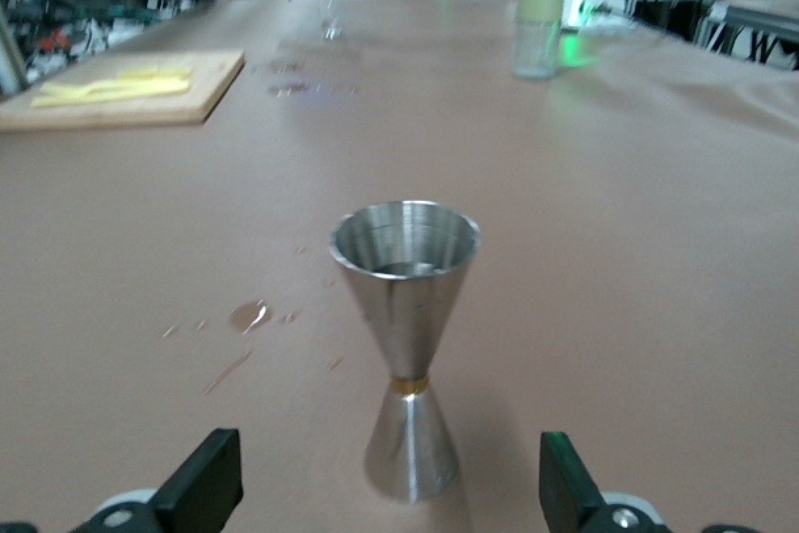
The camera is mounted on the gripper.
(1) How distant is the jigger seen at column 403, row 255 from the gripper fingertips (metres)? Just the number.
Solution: 0.061
